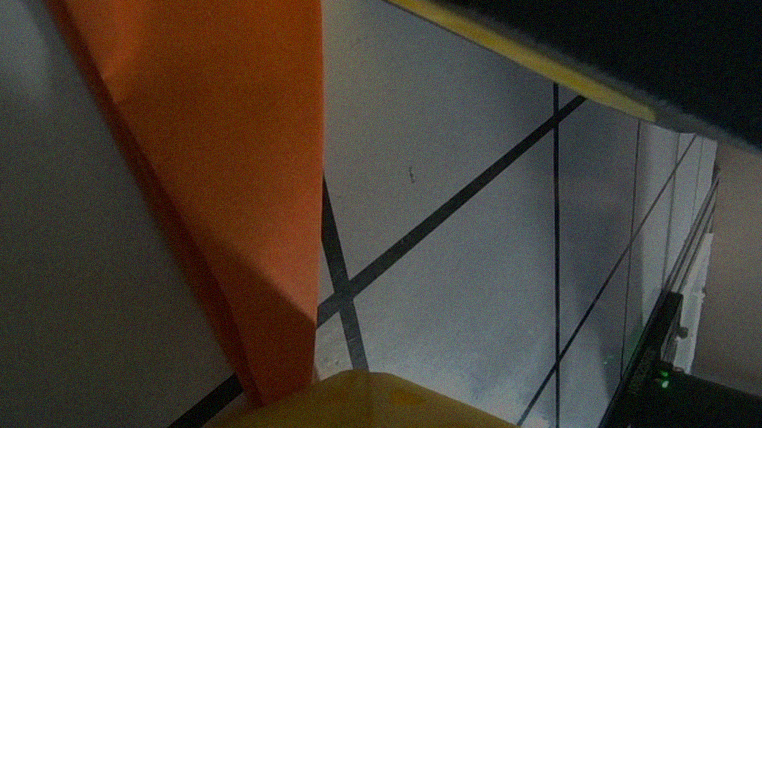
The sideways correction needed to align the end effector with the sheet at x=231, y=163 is 18 mm to the left.
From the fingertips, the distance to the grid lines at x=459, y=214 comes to 49 mm.
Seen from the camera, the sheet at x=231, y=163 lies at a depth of 66 mm.
